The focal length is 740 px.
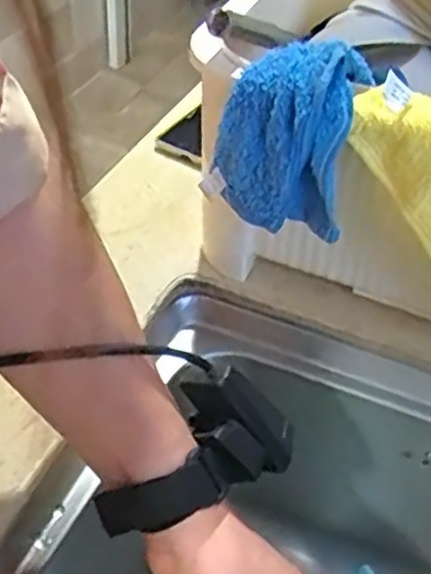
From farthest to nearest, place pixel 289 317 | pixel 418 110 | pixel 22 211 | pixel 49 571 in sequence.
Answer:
pixel 49 571, pixel 289 317, pixel 418 110, pixel 22 211

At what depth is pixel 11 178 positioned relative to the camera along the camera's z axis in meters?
0.336

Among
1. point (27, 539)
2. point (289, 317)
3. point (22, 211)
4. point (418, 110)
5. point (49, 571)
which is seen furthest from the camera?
point (49, 571)

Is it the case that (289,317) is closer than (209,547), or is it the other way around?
(209,547)

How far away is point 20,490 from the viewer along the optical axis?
1.422 feet

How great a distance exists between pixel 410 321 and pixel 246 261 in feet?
0.420

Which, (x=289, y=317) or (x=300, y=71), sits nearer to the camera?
(x=300, y=71)

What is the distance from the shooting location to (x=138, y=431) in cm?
36.7

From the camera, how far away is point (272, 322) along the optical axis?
1.816 ft

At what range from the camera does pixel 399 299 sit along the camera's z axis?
511 millimetres

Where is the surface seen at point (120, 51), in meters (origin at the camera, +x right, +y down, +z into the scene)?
(-0.323, -0.804, 2.488)

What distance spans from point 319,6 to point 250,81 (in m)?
0.331

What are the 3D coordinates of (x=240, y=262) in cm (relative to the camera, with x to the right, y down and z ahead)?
(1.9, -1.9, 56.0)

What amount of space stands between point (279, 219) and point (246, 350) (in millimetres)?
139

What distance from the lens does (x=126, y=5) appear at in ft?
8.149

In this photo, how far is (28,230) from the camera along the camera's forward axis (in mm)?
349

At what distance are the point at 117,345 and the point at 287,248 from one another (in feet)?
0.647

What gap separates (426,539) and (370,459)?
0.283 feet

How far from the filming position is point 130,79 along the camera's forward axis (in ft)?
7.819

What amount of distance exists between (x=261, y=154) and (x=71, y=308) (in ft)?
0.477

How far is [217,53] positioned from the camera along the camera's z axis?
45.1cm

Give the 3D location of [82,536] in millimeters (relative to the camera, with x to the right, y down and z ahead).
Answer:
(-105, 197, 618)

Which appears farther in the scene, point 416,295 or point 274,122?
point 416,295
